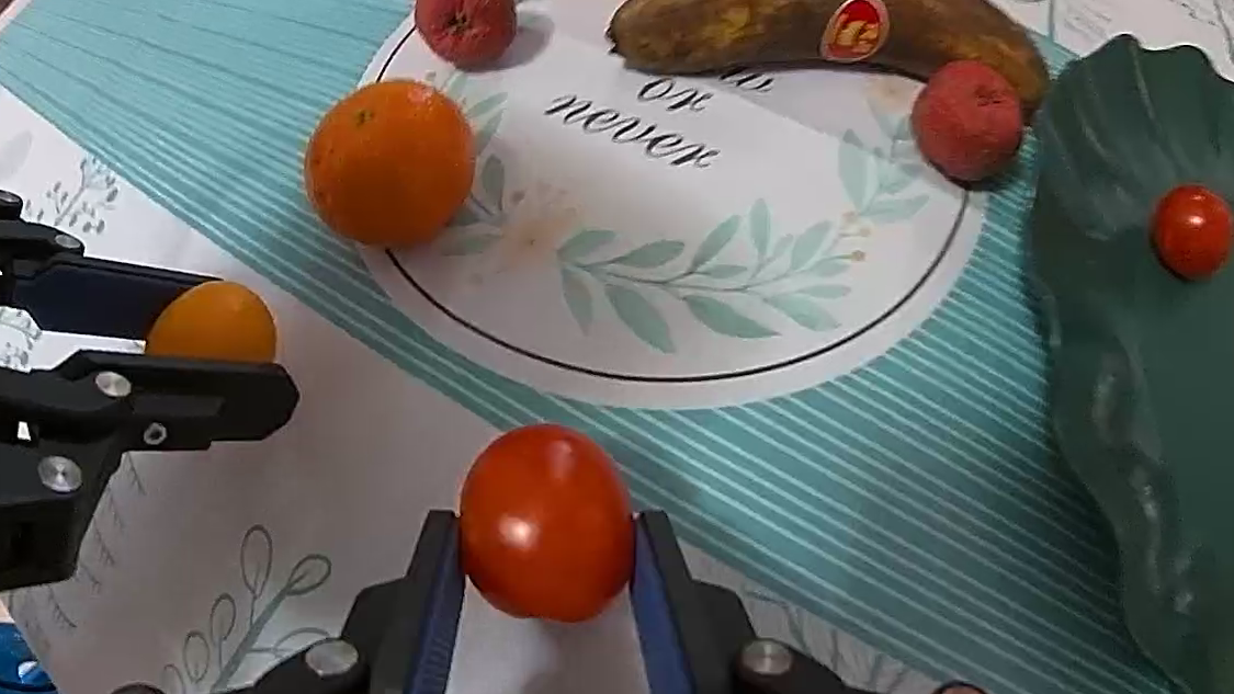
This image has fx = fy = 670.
If you guide a person facing the camera toward the brown banana by clock directions, with 12 straight ahead, is it closer to 3 o'clock or 9 o'clock? 9 o'clock
If the robot turns its camera a little to the left, does the brown banana move toward the middle of the view? no
Would the brown banana lead if the brown banana and the red tomato @ column 545, row 522 got reeled in toward the camera together? no
